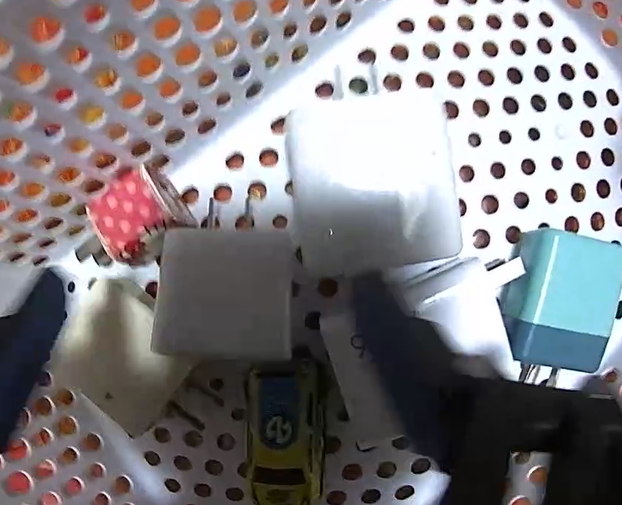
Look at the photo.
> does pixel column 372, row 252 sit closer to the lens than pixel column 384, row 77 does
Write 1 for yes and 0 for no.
1
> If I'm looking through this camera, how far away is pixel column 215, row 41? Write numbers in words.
fourteen centimetres
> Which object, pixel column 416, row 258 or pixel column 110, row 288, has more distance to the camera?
pixel column 110, row 288
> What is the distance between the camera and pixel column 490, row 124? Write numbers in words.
nineteen centimetres
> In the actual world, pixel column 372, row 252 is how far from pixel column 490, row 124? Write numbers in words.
eight centimetres
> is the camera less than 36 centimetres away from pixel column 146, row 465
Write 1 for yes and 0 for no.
1
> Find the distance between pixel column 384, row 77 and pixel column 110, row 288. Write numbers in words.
fifteen centimetres
